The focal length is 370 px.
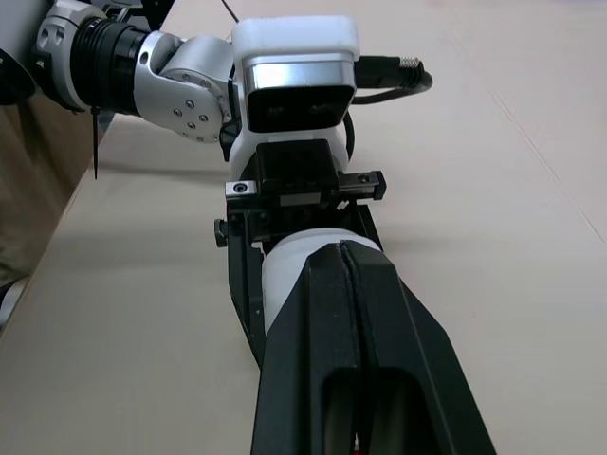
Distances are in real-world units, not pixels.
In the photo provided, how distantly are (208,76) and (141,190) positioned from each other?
11.9cm

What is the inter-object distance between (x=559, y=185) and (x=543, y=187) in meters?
0.016

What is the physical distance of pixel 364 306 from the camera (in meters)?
0.065

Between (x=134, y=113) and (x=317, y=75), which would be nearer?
(x=317, y=75)

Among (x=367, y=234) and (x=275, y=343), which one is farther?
(x=367, y=234)

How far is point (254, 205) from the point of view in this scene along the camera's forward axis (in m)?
0.165

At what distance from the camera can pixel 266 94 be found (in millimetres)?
130

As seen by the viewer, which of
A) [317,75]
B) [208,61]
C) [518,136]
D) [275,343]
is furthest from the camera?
[518,136]

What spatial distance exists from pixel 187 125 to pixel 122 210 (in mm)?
88

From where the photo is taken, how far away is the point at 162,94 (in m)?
0.229

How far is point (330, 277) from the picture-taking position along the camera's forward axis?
0.071 m

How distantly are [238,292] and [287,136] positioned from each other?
7.3 centimetres

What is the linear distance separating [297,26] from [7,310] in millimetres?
227

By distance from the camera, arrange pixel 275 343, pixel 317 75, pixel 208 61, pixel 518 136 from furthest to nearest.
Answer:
pixel 518 136
pixel 208 61
pixel 317 75
pixel 275 343

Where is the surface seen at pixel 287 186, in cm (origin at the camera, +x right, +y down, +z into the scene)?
(-0.8, -1.8, 15.9)

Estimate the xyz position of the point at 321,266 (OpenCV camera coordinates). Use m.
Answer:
(0.003, 0.008, 0.075)

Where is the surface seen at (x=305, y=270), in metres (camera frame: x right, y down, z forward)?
(0.000, 0.008, 0.075)

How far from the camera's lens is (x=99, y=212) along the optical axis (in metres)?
0.273

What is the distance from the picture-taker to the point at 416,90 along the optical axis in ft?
0.500

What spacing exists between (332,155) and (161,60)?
0.451 ft

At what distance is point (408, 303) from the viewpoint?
0.069 metres

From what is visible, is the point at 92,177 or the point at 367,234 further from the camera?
the point at 92,177

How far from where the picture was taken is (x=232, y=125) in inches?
9.02
